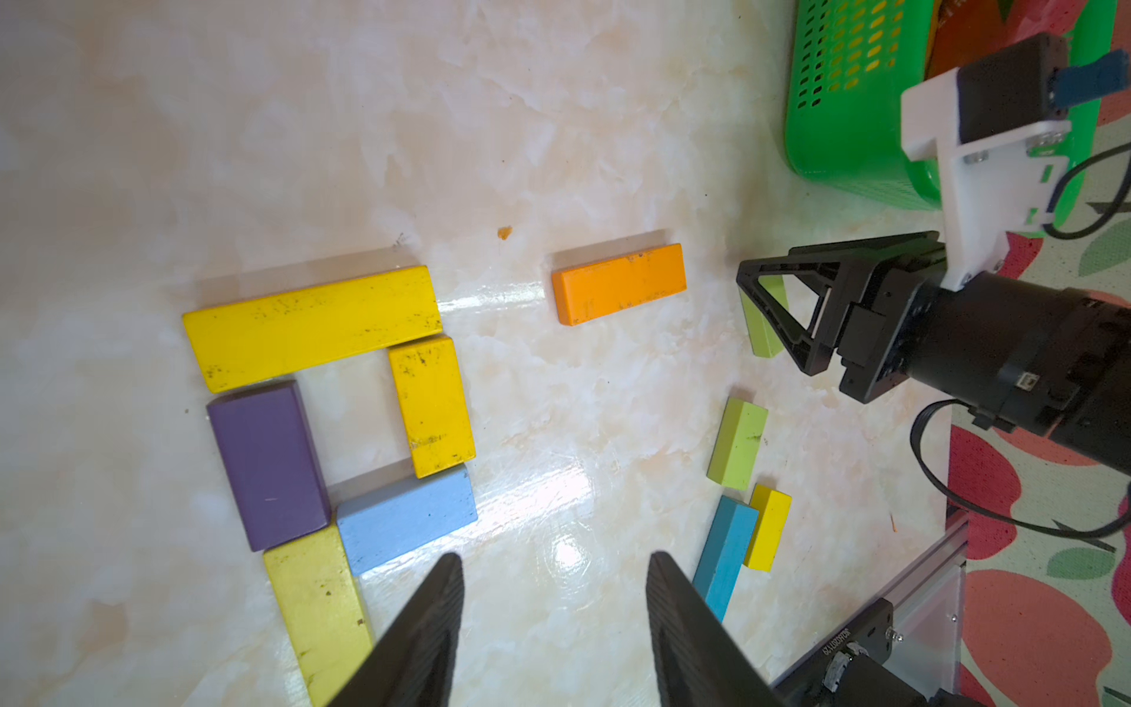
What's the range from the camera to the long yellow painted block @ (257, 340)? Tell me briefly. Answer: It's 15.4cm away.
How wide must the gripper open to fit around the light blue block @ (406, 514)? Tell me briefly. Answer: About 3.1cm across.
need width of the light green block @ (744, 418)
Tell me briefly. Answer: 3.2cm wide.
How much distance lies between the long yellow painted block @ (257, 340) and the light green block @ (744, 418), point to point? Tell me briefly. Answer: roughly 29.0cm
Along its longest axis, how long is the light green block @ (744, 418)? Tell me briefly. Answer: It's 5.9cm long.
